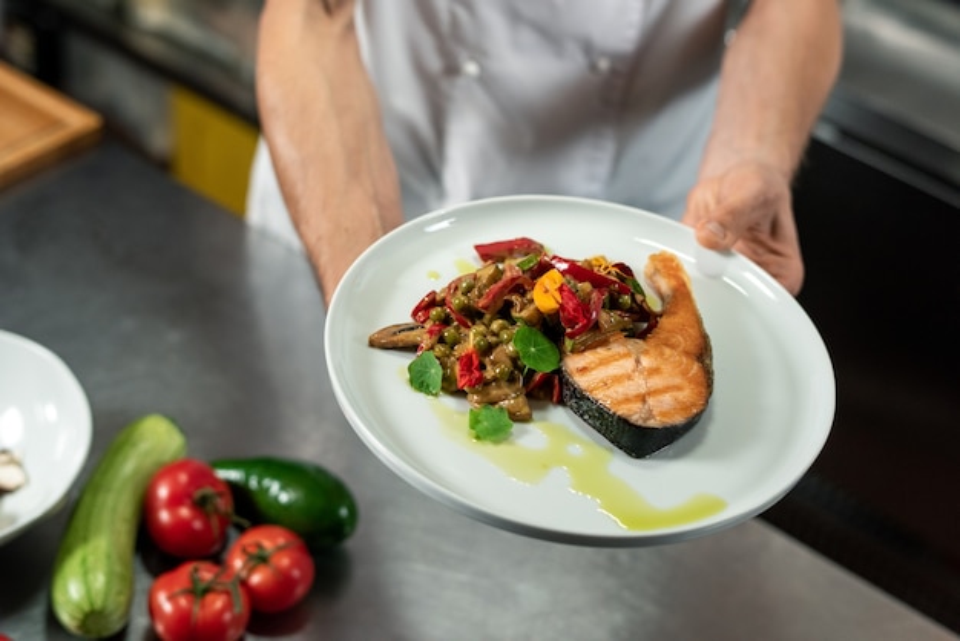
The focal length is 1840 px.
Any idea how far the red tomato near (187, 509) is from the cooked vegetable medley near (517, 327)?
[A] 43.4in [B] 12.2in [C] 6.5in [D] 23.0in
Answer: [B]
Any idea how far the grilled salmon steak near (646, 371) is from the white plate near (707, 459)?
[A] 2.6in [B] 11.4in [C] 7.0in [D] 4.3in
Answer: [A]
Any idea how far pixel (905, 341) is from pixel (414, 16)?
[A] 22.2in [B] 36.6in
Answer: [A]
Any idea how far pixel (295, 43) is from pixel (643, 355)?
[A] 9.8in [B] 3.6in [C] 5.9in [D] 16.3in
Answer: [D]
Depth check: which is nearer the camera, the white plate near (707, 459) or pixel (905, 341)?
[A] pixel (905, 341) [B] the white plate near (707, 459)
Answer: [B]
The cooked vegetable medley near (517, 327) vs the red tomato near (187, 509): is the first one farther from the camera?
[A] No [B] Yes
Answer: [A]
